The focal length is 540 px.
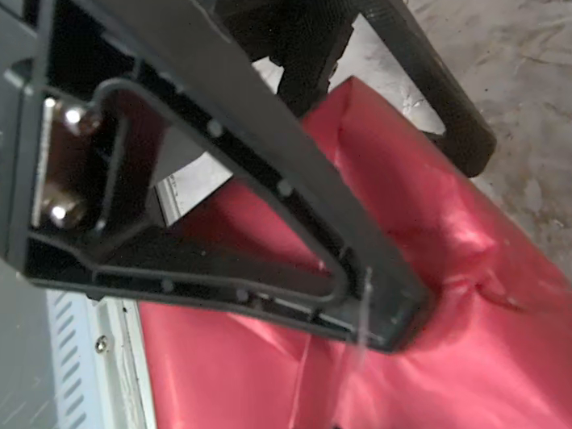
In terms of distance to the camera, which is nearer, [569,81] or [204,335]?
[204,335]

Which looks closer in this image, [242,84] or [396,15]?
[242,84]

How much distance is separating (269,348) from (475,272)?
1.69 inches

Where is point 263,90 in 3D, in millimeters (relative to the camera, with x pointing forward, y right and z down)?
(93, -4, -21)

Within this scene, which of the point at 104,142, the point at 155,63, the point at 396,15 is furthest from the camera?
the point at 396,15

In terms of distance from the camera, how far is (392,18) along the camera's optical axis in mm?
158

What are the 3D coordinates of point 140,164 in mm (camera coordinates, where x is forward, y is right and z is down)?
(109, -29, -10)

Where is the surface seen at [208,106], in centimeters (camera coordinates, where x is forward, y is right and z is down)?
(8.7, -1.2, -1.7)

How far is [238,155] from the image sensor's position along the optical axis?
93mm

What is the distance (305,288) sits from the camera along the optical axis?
0.343ft

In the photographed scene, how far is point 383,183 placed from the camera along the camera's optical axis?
11.1cm

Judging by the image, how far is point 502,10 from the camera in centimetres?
25.1

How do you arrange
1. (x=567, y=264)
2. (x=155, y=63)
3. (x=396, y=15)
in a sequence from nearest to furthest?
(x=155, y=63) → (x=396, y=15) → (x=567, y=264)

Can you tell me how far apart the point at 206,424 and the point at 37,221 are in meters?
0.05

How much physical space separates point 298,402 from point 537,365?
0.142 feet

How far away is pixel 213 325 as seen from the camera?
11.8cm

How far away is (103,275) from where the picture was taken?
114 millimetres

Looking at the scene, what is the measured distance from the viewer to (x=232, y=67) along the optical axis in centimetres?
9.1

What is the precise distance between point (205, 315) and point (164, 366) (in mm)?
12

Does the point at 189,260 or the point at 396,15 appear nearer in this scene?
the point at 189,260

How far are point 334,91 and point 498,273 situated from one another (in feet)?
0.17

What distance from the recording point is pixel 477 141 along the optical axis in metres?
0.16
